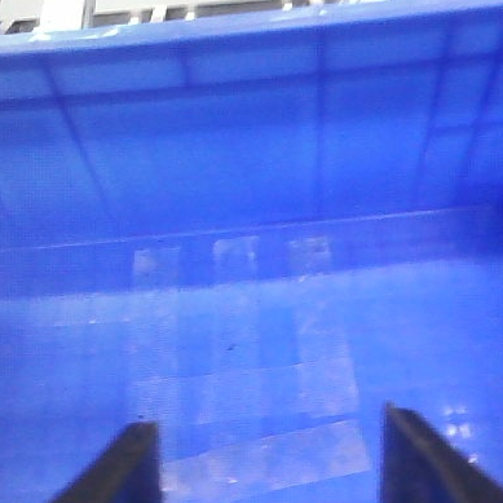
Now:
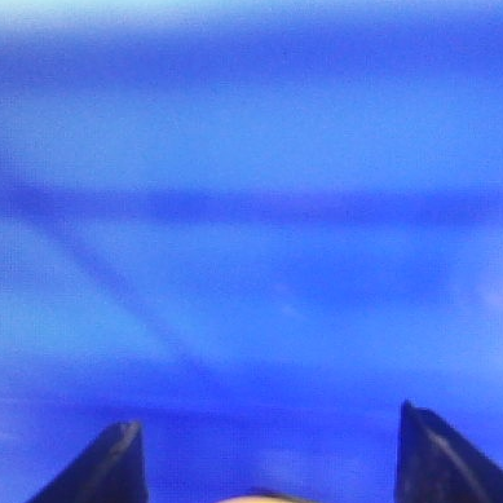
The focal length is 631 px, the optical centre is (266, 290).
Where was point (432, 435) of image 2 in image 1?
on the gripper
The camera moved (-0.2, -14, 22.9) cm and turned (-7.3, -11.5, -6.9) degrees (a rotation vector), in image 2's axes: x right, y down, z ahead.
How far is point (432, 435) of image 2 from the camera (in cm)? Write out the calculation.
Same point in image 1: it moves with the camera, so can't triangulate
Depth ≈ 10.1 cm
